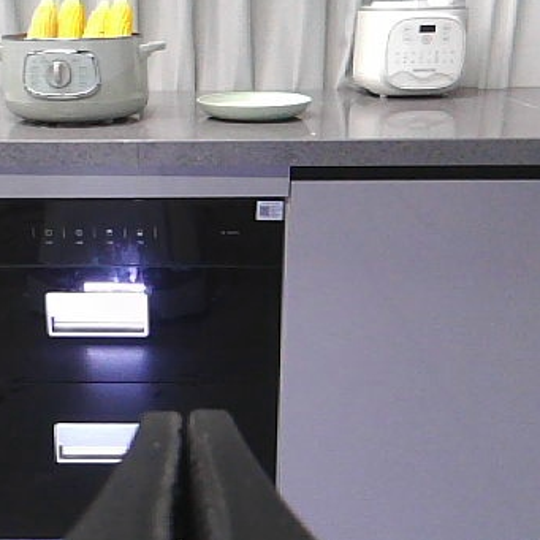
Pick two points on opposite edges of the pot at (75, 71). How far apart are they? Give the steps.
Physical size ~ 12.3 cm
Endpoints: (75, 40), (75, 121)
Apparent size = 121 - 40 = 81 px
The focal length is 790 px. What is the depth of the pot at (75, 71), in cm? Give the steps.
Distance = focal length * physical size / apparent size = 790 * 12.3 / 81 = 120.0 cm
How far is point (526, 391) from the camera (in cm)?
127.6
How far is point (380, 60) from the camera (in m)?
1.524
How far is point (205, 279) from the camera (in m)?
1.235
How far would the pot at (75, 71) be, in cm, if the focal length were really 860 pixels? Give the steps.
Distance = focal length * physical size / apparent size = 860 * 12.3 / 81 = 130.6 cm
